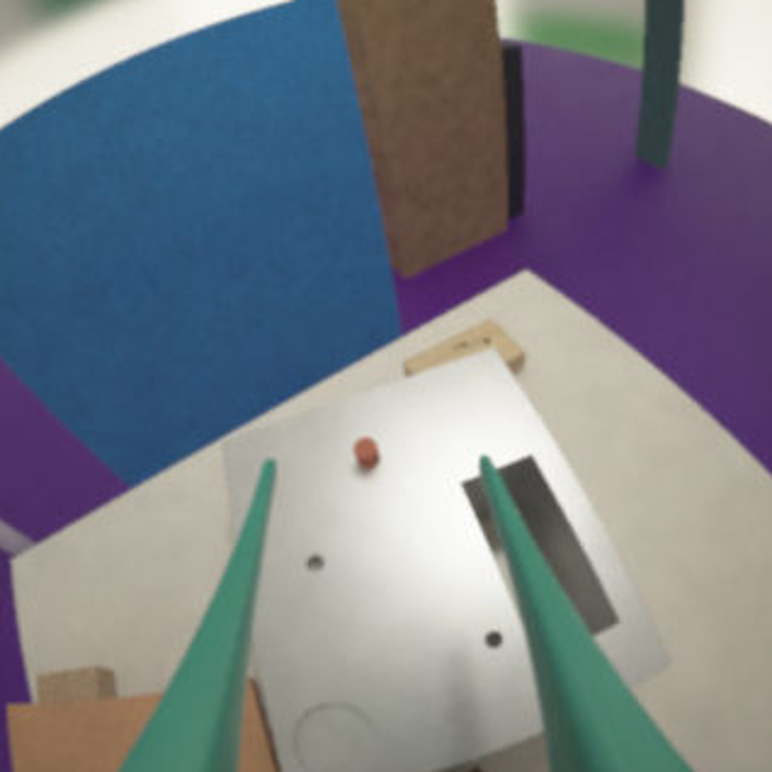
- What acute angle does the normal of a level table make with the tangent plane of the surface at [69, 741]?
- 79°
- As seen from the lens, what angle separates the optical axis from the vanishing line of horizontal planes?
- 50°
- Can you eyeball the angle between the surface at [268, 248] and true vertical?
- 0°
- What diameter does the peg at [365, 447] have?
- 0.5 in
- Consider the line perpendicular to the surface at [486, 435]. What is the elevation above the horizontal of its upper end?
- 90°
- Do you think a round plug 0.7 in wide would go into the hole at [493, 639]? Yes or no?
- No
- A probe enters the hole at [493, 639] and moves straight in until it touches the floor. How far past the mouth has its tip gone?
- 0.7 in
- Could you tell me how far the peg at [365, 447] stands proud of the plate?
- 0.5 in
